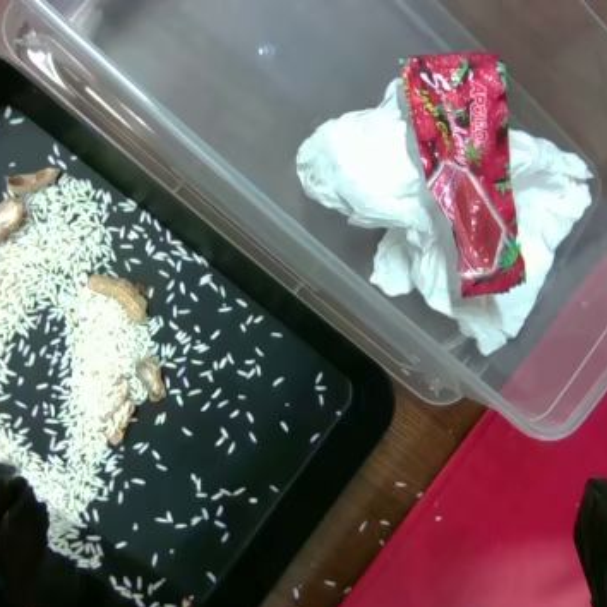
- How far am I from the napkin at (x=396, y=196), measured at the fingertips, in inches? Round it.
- Close to 8 in.
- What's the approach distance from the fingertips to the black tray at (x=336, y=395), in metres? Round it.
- 0.20 m or so.
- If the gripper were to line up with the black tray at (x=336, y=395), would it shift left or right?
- From what I can see, right.
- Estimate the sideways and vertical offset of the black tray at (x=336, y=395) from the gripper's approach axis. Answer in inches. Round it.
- The gripper should go 1 in right and 4 in down.
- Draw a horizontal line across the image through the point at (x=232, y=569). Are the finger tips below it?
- No.
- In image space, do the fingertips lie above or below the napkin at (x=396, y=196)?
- The fingertips appear below the napkin at (x=396, y=196) in the photo.
